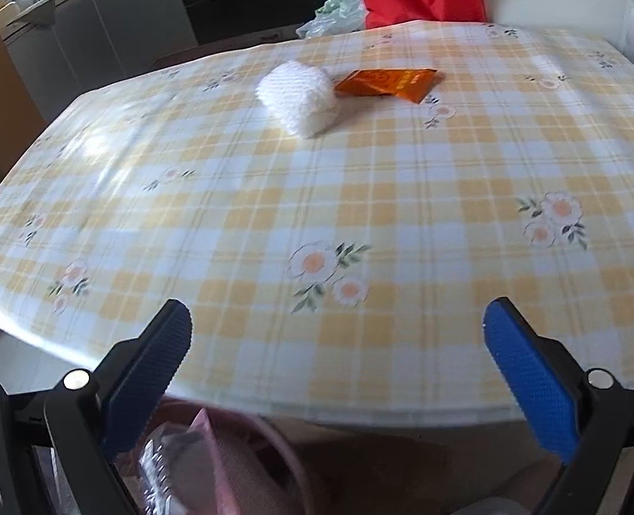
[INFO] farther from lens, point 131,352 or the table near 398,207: the table near 398,207
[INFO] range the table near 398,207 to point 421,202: 0.8 inches
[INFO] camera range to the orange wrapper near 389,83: 16.0 inches
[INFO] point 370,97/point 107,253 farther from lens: point 370,97
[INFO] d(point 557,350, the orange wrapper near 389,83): 16.0 inches
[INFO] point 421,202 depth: 11.8 inches
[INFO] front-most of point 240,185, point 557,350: point 557,350
